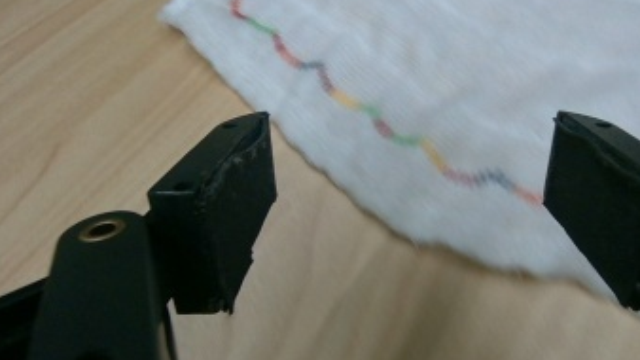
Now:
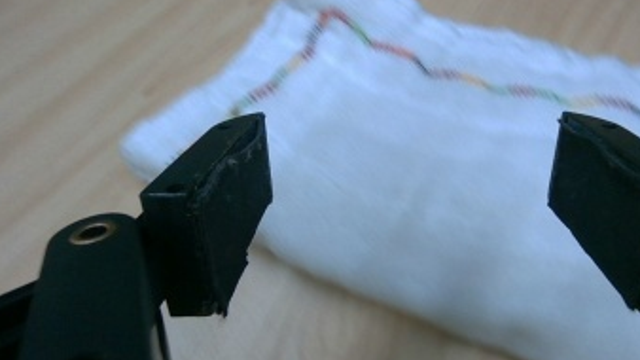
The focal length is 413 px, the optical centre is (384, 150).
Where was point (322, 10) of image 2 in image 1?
out of view
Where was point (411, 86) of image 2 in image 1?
out of view
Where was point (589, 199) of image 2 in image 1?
on the gripper
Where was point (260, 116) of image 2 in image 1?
on the gripper
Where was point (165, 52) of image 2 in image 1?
out of view
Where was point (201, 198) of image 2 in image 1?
on the gripper
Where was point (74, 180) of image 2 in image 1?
out of view
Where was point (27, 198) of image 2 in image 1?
out of view
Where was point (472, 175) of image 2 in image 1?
out of view
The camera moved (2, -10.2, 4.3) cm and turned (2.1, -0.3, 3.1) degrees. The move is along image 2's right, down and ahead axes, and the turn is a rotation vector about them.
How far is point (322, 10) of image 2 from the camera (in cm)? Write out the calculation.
Same point in image 1: out of view, so can't triangulate
Depth ≈ 22.7 cm
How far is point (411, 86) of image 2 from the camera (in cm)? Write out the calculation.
Same point in image 1: out of view, so can't triangulate
Depth ≈ 19.8 cm
